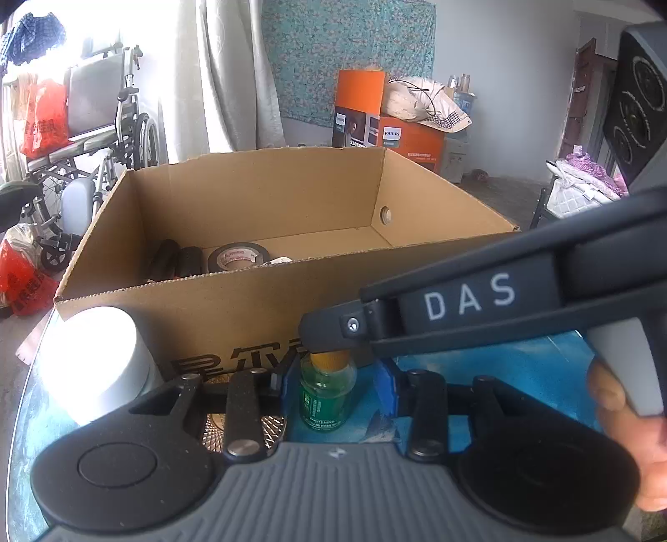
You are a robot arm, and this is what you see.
Q1. Is the blue counter at (521, 367) at less than 20 centimeters from the camera? Return a boolean.
A1. False

Q2. Camera-wise, the white jar at (94, 363) or the cardboard box at (234, 309), which is closer? Reply in plain English.
A2. The white jar is closer to the camera.

Q3. Pixel (322, 30) vs the small green bottle at (326, 398): how much deeper into the scene is the first? Measure in centimeters. Reply in plain English.
A3. About 131.9 centimeters further away.

